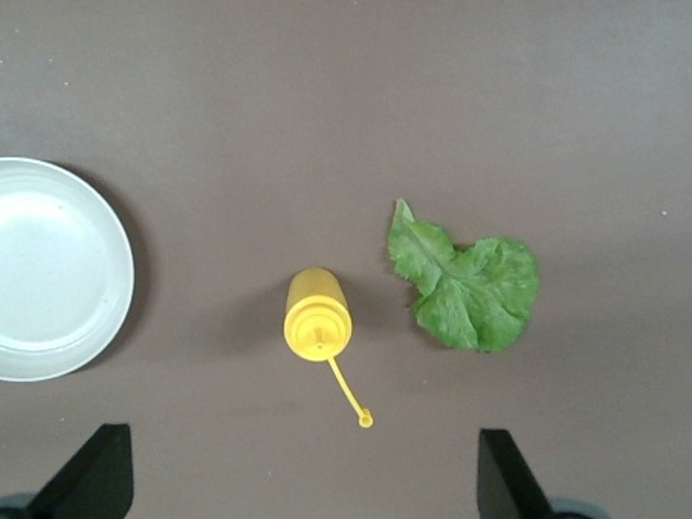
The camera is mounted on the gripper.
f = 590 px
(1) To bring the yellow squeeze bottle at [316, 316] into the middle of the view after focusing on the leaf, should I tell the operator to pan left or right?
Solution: left
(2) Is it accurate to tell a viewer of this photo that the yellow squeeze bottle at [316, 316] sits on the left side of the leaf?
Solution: yes
